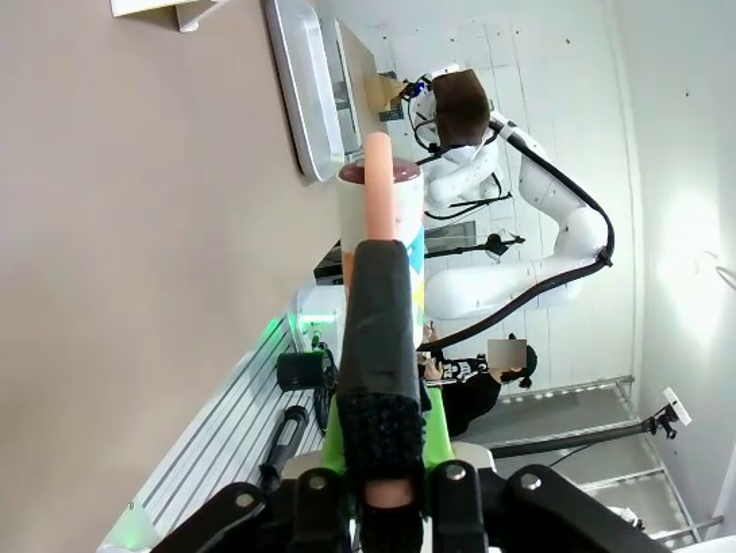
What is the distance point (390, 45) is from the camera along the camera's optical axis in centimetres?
400.6

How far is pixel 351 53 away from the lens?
2.326m

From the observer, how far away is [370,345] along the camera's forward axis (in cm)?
11.6

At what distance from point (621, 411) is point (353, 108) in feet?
12.893

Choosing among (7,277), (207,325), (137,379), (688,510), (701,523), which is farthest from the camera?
(688,510)

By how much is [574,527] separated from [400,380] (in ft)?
0.165

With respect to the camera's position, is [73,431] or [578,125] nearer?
[73,431]

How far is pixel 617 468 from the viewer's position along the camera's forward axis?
11.145ft

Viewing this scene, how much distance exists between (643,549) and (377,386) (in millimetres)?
67

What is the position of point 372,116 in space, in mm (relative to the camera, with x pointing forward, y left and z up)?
(2577, -23, 874)

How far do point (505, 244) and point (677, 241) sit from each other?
156.7cm

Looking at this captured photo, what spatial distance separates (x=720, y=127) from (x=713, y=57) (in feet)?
1.363

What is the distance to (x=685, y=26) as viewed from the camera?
228.9 cm

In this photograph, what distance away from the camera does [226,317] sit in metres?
0.488

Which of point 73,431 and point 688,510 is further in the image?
point 688,510

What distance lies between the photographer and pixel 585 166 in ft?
12.820

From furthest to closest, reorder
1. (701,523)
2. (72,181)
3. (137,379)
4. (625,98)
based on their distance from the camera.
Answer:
(625,98) > (701,523) > (137,379) > (72,181)

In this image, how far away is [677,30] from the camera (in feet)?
7.918

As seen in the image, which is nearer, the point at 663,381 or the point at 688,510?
the point at 688,510

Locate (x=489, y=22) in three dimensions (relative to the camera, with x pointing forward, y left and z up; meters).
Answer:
(3.743, -1.045, 2.198)

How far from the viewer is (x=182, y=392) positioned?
15.21 inches

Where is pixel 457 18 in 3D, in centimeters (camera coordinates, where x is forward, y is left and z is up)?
(379.8, -77.2, 224.6)

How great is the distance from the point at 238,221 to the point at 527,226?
3588mm
